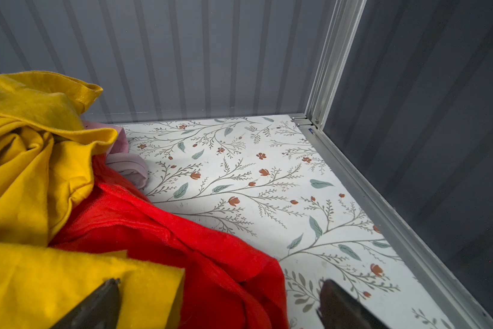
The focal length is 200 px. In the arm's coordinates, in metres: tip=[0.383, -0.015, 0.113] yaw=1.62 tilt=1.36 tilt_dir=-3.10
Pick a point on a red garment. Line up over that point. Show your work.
Red garment: pixel (233, 312)
Where the gripper would land: (218, 324)
Gap right in the picture ≈ 0.009 m
Gap up in the picture ≈ 0.008 m
Picture right, in the arm's axes = (cos(yaw), sin(yaw)) = (cos(1.62), sin(1.62)) = (-0.049, 0.999)
Picture up, in the arm's axes = (-sin(yaw), cos(yaw)) = (-0.999, -0.049)
Move = gap right * picture right + gap up * picture up = 0.009 * (-0.049, 0.999) + 0.008 * (-0.999, -0.049) = (-0.008, 0.009) m
Goal = tip + move = (0.383, -0.015) + (-0.008, 0.009) = (0.375, -0.006) m
Distance to move = sqrt((-0.008)^2 + 0.009^2) = 0.012 m
Already lined up (within 0.02 m)? 0.012 < 0.02, so yes
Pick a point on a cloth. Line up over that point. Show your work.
Cloth: pixel (12, 288)
Where the gripper would land: (218, 324)
Gap right in the picture ≈ -0.091 m
Gap up in the picture ≈ -0.002 m
Picture right, in the arm's axes = (cos(yaw), sin(yaw)) = (cos(1.62), sin(1.62)) = (-0.049, 0.999)
Picture up, in the arm's axes = (-sin(yaw), cos(yaw)) = (-0.999, -0.049)
Move = gap right * picture right + gap up * picture up = -0.091 * (-0.049, 0.999) + (-0.002) * (-0.999, -0.049) = (0.006, -0.091) m
Goal = tip + move = (0.383, -0.015) + (0.006, -0.091) = (0.389, -0.106) m
Distance to move = sqrt(0.006^2 + (-0.091)^2) = 0.091 m
Already lined up (within 0.02 m)? 0.091 >= 0.02, so no
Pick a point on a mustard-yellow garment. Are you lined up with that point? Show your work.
Mustard-yellow garment: pixel (20, 147)
Where the gripper would land: (218, 324)
Gap right in the picture ≈ -0.148 m
Gap up in the picture ≈ 0.087 m
Picture right, in the arm's axes = (cos(yaw), sin(yaw)) = (cos(1.62), sin(1.62)) = (-0.049, 0.999)
Picture up, in the arm's axes = (-sin(yaw), cos(yaw)) = (-0.999, -0.049)
Move = gap right * picture right + gap up * picture up = -0.148 * (-0.049, 0.999) + 0.087 * (-0.999, -0.049) = (-0.080, -0.152) m
Goal = tip + move = (0.383, -0.015) + (-0.080, -0.152) = (0.303, -0.167) m
Distance to move = sqrt((-0.080)^2 + (-0.152)^2) = 0.172 m
Lined up (within 0.02 m)? 0.172 >= 0.02, so no
